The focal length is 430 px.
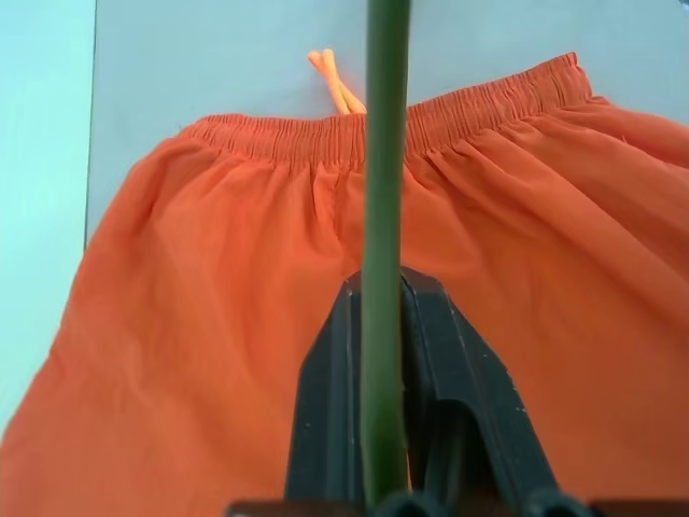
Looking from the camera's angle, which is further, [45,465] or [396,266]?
[45,465]

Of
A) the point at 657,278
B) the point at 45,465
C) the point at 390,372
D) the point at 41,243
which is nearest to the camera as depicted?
the point at 390,372

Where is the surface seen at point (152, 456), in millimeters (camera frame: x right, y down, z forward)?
(-98, 101, 212)

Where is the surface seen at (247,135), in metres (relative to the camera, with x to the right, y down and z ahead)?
(-0.057, -0.072, 0.248)

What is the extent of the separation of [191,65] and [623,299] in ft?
1.03

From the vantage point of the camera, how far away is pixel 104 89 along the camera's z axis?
33.0 cm

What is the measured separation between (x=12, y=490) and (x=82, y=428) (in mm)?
52

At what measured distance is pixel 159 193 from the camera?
0.24 metres

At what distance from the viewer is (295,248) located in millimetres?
221

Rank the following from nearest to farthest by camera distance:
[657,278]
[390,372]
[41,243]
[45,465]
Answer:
1. [390,372]
2. [657,278]
3. [45,465]
4. [41,243]

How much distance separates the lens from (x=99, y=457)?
220 millimetres

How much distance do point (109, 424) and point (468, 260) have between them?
0.672 ft

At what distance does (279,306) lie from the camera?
0.705 feet

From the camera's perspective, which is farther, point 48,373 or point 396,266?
point 48,373

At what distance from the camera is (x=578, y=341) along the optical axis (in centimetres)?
17.9

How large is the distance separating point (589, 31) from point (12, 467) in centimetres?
40.7

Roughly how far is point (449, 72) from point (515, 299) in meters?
0.14

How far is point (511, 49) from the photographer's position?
0.806 feet

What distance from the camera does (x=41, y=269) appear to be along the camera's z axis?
0.963ft

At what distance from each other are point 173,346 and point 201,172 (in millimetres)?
100

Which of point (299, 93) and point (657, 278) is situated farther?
point (299, 93)

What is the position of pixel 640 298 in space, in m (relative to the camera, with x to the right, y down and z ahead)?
(0.124, 0.017, 0.175)

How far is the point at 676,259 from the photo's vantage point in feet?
0.57
